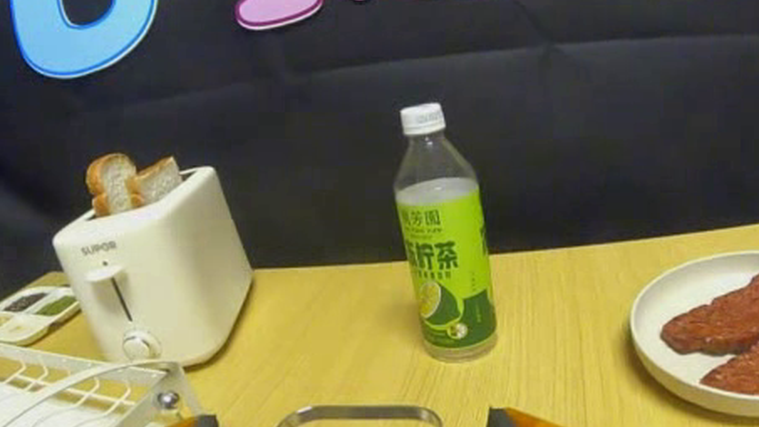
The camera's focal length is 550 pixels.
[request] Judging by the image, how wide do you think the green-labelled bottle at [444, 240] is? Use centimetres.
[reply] 5.7 cm, roughly.
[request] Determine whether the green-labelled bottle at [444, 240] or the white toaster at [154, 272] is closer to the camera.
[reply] I'd say the green-labelled bottle.
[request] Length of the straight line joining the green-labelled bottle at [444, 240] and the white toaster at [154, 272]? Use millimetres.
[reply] That's roughly 233 mm.
